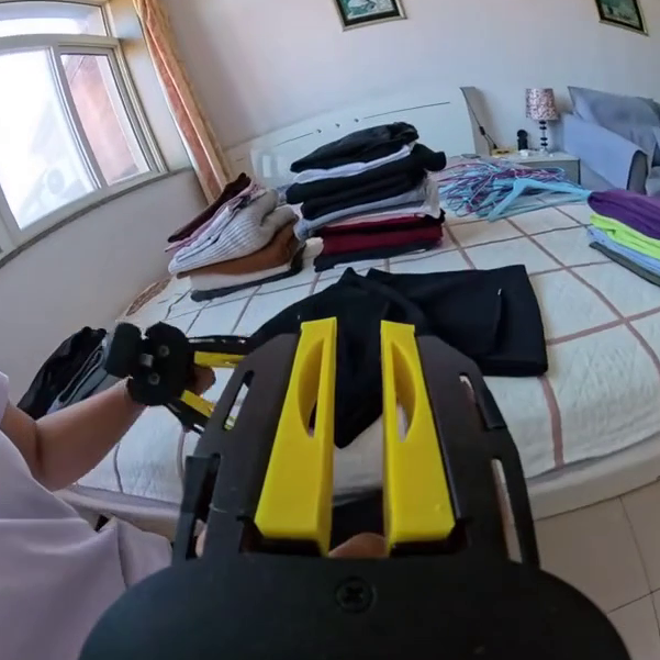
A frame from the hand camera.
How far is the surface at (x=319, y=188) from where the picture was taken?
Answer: 683 millimeters.
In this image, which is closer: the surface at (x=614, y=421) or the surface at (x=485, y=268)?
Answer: The surface at (x=614, y=421).
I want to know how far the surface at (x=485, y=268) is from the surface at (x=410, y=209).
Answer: 218 millimeters.
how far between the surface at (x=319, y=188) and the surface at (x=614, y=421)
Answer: 715 millimeters.
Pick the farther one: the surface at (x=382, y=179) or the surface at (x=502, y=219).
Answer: The surface at (x=502, y=219).
